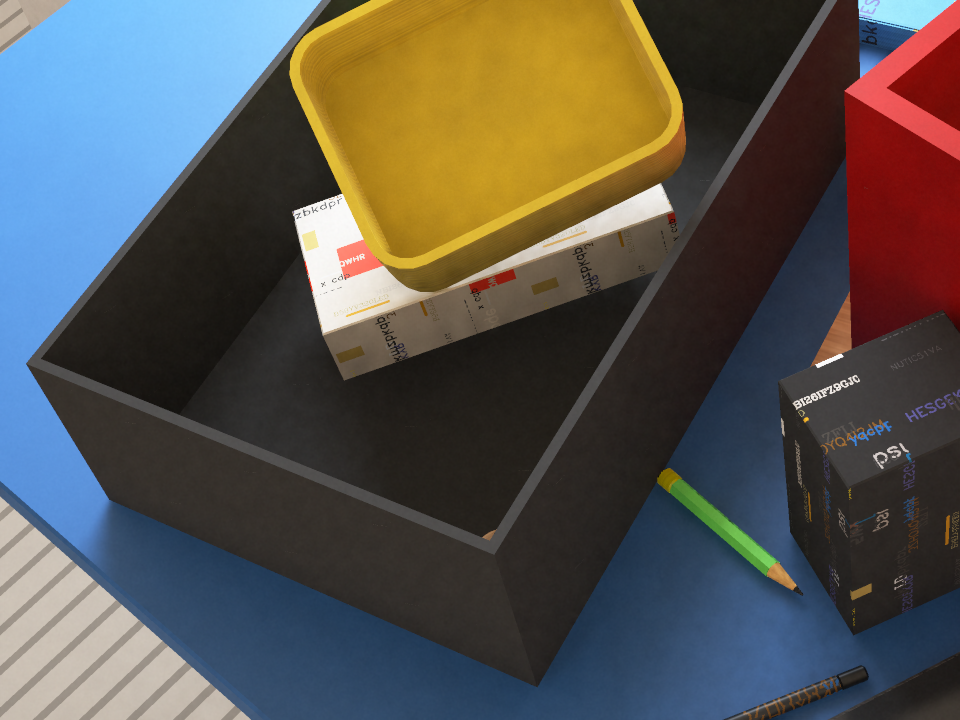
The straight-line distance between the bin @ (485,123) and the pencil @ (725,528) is nine inches.
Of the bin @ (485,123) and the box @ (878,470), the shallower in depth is the box.
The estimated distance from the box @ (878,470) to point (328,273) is twelve inches.
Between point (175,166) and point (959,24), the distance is twenty inches.
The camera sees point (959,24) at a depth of thirty inches.
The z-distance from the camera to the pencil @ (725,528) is thirty-five inches.
